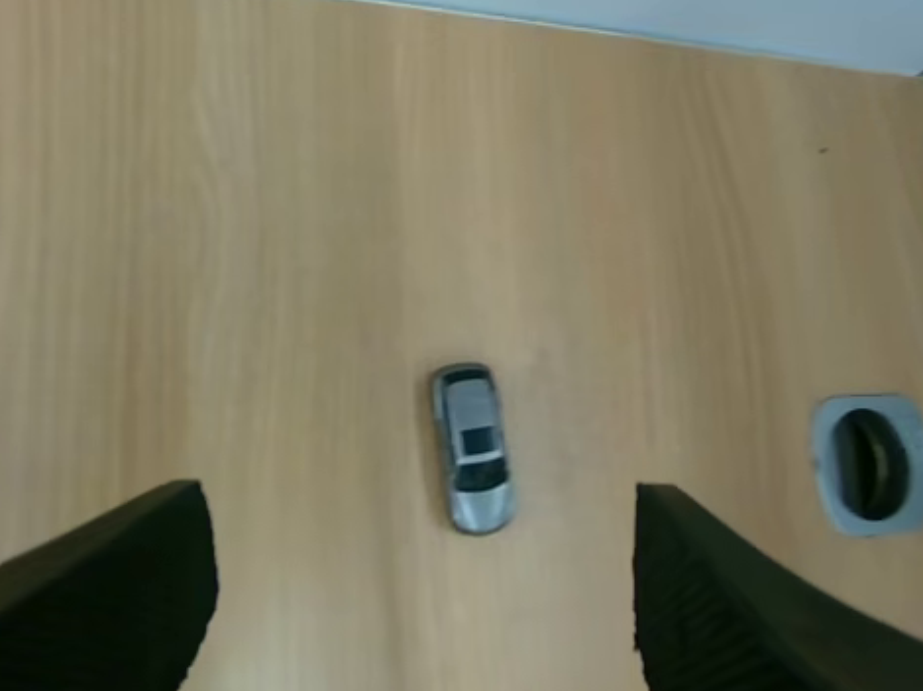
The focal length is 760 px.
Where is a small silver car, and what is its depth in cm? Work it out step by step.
Location: (476, 481)
Endpoints: (458, 364), (487, 532)
Size in pixels = √((487 - 458)² + (532 - 364)²) = 170 px
True size ≈ 6.7 cm
Distance from the camera = focal length · true size / size in pixels = 760 · 6.7 / 170 = 30.0 cm
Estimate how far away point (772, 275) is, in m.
0.390
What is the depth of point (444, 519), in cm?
30.8
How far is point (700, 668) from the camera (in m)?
0.086
